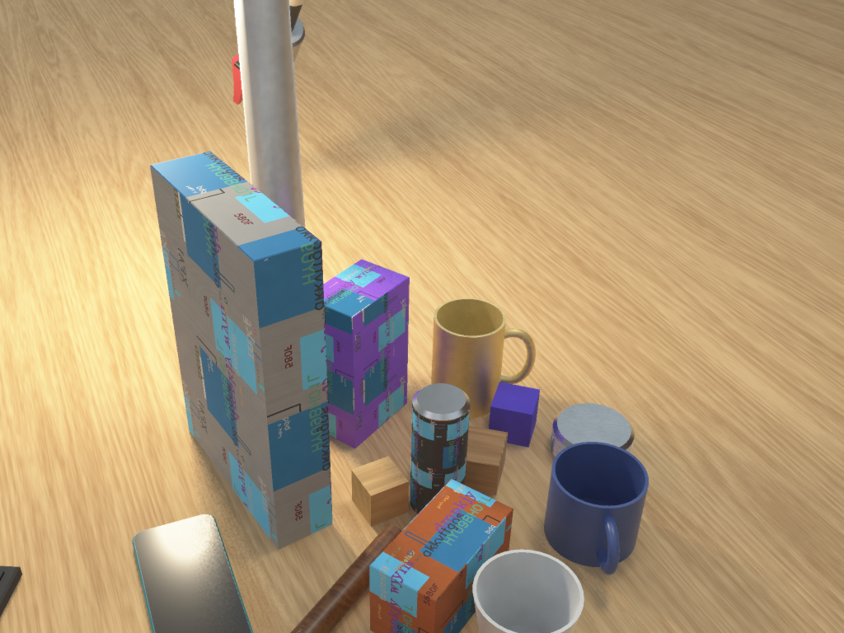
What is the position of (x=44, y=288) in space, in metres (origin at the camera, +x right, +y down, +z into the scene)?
(-0.502, -0.037, 1.236)

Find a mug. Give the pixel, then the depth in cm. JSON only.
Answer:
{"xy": [594, 523], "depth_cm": 83.0}

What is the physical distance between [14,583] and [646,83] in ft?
5.253

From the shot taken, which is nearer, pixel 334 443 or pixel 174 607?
pixel 174 607

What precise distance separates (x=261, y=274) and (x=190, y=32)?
167.1 cm

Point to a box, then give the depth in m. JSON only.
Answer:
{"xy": [249, 340], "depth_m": 0.757}

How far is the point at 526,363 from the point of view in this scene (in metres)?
1.036

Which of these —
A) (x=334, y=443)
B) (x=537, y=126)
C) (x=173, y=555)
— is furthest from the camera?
(x=537, y=126)

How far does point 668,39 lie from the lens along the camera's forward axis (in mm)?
2238

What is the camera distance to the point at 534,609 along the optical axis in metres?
0.788

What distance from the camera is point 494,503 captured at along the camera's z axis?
81.1 centimetres

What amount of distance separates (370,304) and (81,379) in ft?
1.274

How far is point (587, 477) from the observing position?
91.4cm

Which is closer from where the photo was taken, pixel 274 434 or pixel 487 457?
pixel 274 434

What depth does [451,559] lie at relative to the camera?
2.481ft

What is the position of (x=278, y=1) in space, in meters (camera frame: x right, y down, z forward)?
(-0.143, -0.313, 0.923)

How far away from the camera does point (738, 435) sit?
1.021m

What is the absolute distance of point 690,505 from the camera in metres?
0.930

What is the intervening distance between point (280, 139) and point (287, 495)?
1.213 ft
